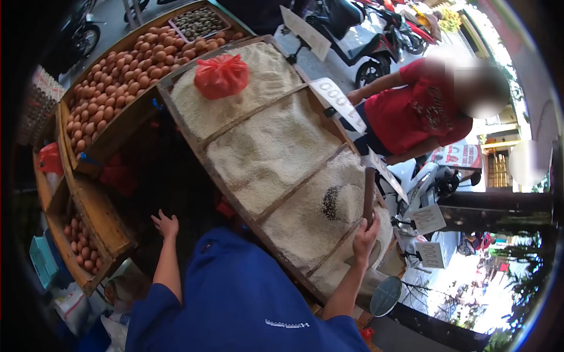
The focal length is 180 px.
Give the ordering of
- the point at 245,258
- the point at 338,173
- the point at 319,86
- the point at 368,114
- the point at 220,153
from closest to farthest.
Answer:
the point at 245,258, the point at 319,86, the point at 220,153, the point at 338,173, the point at 368,114

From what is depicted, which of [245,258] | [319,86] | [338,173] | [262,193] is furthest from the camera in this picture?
[338,173]

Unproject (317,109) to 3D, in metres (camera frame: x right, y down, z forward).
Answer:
(0.120, -0.312, 0.719)

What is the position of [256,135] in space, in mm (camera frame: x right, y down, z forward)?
(-110, -160, 594)

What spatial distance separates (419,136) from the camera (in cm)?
72.3

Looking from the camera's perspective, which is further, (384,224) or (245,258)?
(384,224)

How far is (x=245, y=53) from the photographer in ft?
1.814

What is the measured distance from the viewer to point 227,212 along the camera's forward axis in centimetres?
66.9

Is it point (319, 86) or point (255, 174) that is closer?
point (319, 86)

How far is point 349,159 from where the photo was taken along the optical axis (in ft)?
2.292

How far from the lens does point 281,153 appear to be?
68.1 cm

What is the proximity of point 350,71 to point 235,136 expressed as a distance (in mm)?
2109

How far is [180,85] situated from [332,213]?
0.685 m

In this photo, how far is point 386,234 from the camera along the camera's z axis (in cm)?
72.3

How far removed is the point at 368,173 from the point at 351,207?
0.476 ft

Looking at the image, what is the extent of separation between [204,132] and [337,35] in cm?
180.8

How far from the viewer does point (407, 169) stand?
1133 millimetres

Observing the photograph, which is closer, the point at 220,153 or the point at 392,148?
the point at 220,153

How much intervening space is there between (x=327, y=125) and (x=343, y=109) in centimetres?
23.2

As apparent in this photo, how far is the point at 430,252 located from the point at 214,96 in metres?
1.113

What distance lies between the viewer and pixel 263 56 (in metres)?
0.573

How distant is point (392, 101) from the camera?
28.65 inches

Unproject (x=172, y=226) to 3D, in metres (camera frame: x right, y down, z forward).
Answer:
(-0.389, 0.147, 0.502)
